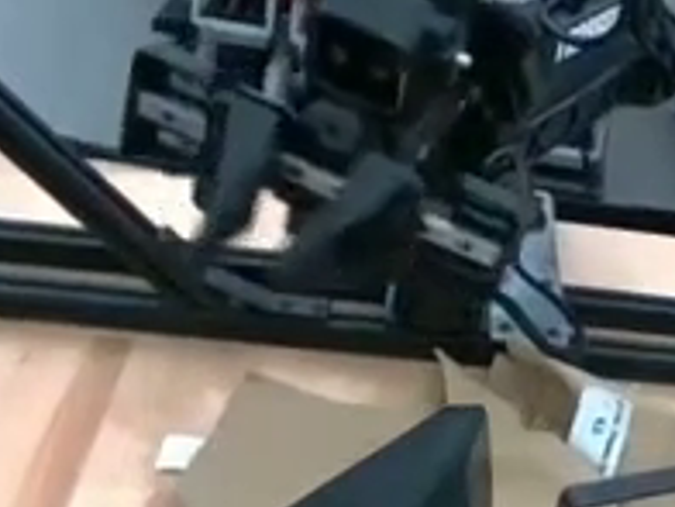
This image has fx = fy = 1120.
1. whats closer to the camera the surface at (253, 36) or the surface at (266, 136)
the surface at (266, 136)
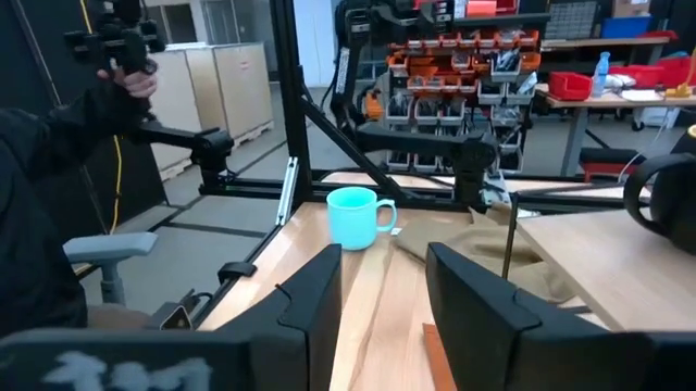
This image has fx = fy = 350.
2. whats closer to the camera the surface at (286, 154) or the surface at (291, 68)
the surface at (291, 68)
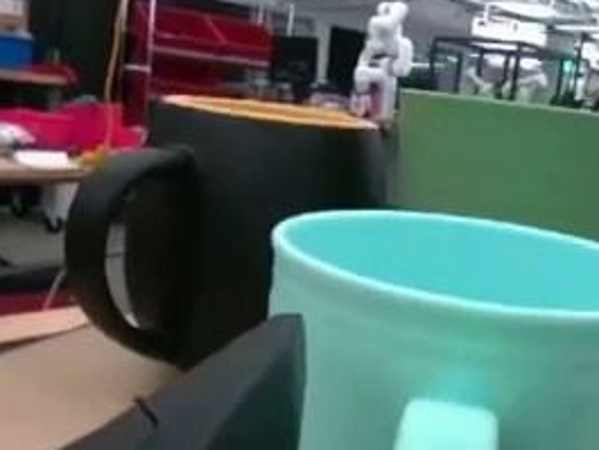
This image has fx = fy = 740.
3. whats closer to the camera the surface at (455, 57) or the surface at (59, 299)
the surface at (59, 299)
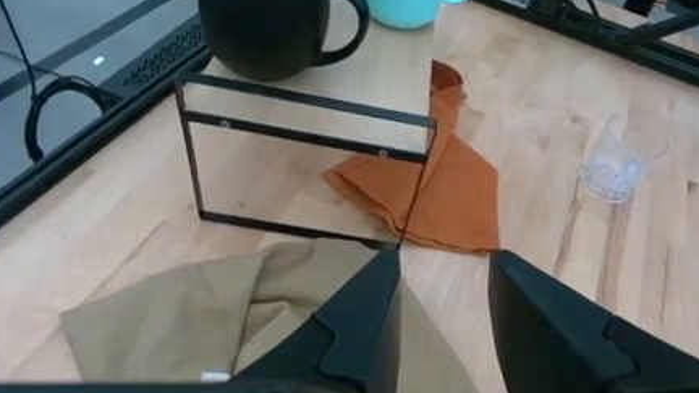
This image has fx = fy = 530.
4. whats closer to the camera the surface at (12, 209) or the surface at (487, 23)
the surface at (12, 209)
